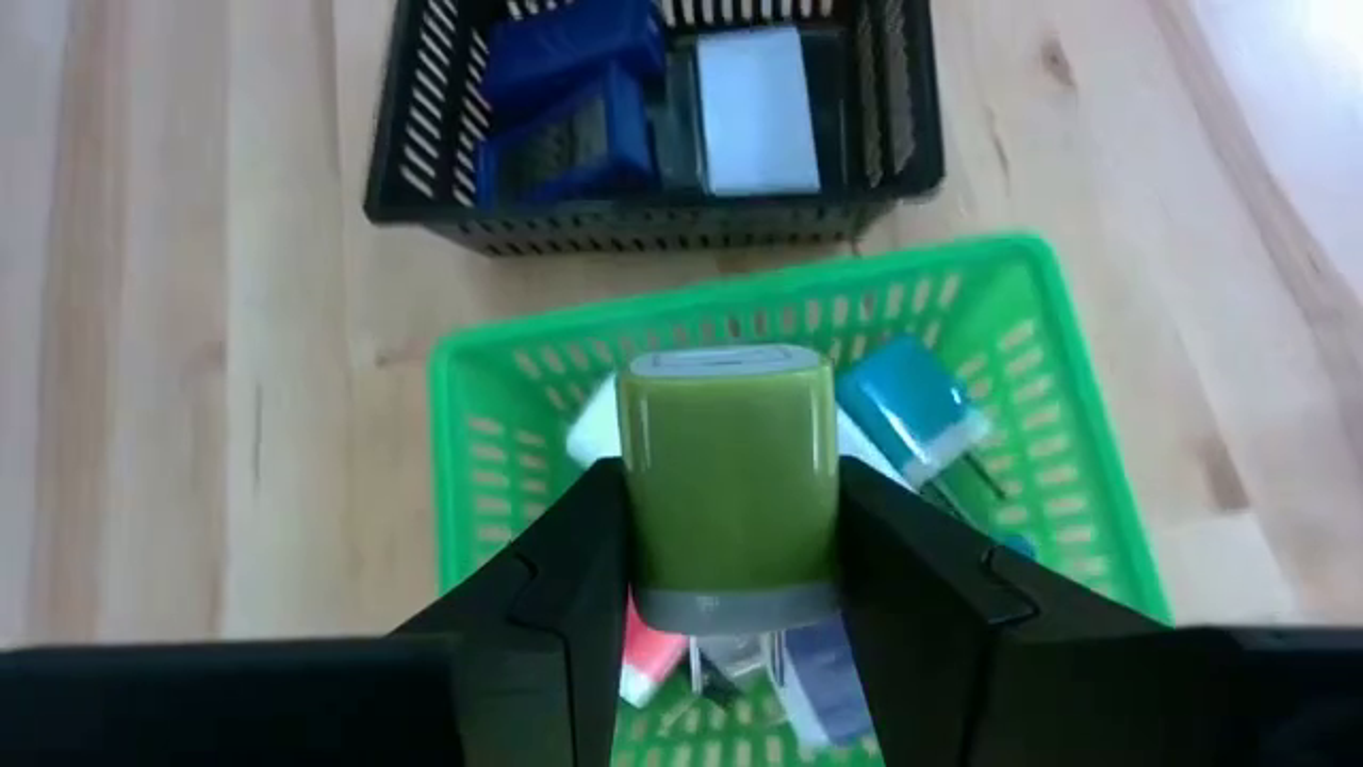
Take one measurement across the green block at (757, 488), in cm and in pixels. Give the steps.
Physical size ≈ 2.7 cm
Edge pixels: (631, 496), (837, 483)
Size in pixels = √((837 - 631)² + (496 - 483)²) = 206 px
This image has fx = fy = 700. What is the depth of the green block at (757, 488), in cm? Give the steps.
Depth = focal length × physical size / size in pixels = 700 × 2.7 / 206 = 9.2 cm
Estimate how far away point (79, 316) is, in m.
0.260
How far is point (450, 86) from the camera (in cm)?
22.7
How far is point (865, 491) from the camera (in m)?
0.091
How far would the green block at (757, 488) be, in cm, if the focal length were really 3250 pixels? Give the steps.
Depth = focal length × physical size / size in pixels = 3250 × 2.7 / 206 = 42.6 cm
